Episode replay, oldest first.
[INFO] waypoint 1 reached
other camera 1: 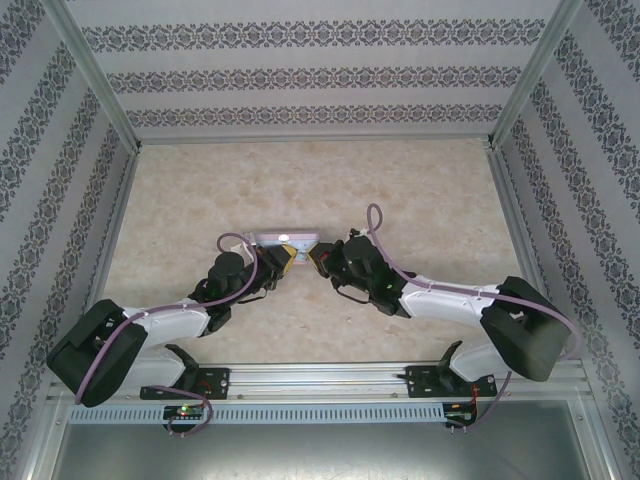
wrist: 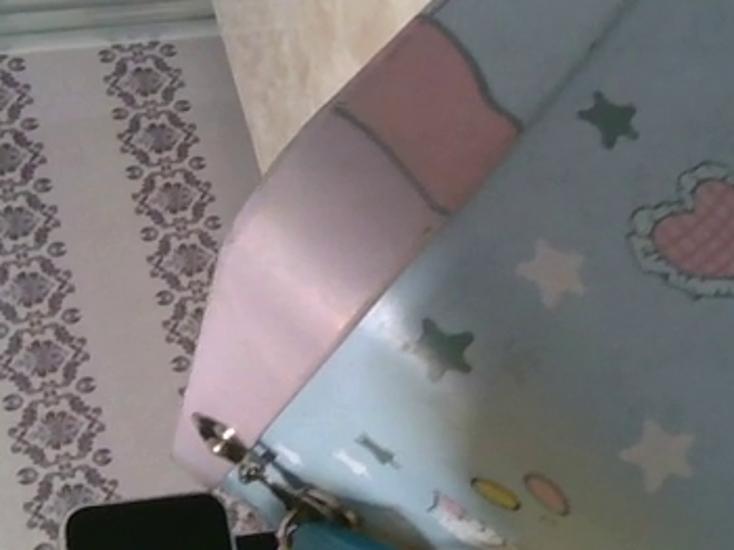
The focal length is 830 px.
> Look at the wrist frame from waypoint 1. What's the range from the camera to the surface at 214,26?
Around 797 millimetres.
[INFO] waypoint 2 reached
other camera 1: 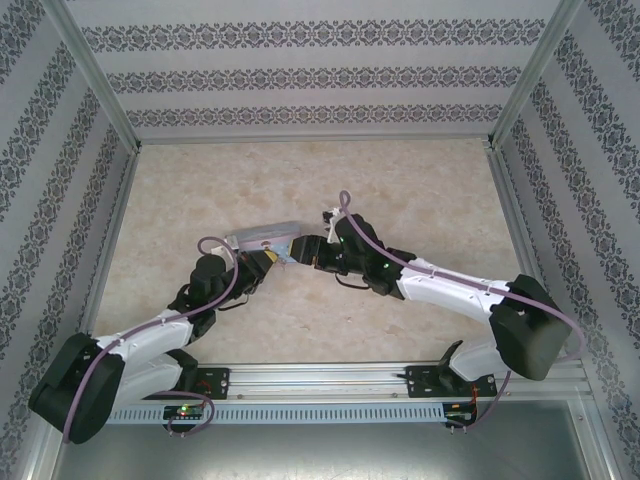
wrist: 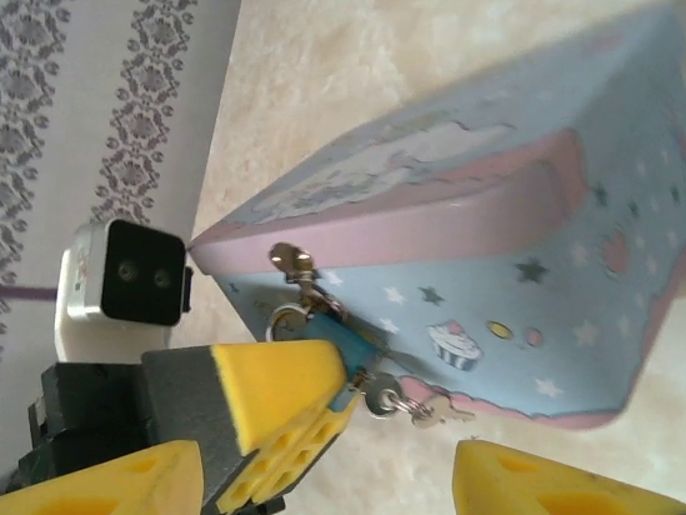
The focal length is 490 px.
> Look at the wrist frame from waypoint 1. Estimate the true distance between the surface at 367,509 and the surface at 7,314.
Around 624 millimetres.
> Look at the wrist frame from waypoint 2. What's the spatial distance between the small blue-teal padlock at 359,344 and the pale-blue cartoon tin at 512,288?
Around 57 millimetres.
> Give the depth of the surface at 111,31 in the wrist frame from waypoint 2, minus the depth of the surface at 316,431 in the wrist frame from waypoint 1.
461 millimetres.
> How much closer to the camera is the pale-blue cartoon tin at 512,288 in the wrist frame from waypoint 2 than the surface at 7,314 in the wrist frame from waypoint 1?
561 millimetres.
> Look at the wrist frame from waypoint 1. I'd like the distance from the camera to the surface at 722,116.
Around 92 millimetres.
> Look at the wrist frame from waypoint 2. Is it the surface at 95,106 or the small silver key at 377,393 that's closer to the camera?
The small silver key at 377,393.
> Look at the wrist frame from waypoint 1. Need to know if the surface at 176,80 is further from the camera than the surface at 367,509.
Yes.
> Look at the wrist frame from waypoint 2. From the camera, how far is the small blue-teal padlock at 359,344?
Around 155 millimetres.
